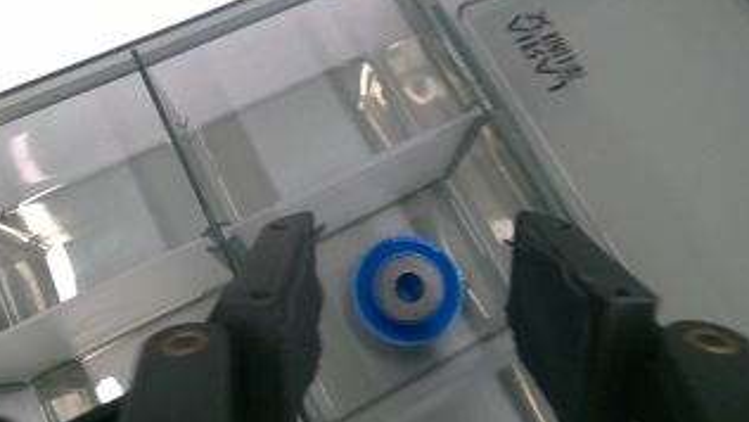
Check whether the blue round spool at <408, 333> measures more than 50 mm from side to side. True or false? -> False
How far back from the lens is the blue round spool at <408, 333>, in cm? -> About 13.6 cm
